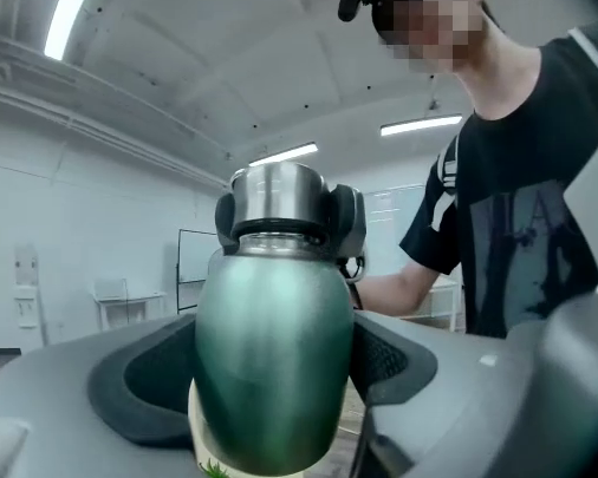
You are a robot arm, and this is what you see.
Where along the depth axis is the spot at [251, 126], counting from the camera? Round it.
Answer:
297 centimeters.
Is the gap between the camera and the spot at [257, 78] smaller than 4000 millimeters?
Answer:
Yes.
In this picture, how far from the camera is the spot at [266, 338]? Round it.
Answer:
9 centimeters.
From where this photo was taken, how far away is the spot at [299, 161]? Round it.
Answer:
400 centimeters.
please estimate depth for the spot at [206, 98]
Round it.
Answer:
208 centimeters.
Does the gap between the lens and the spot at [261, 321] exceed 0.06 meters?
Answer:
Yes.
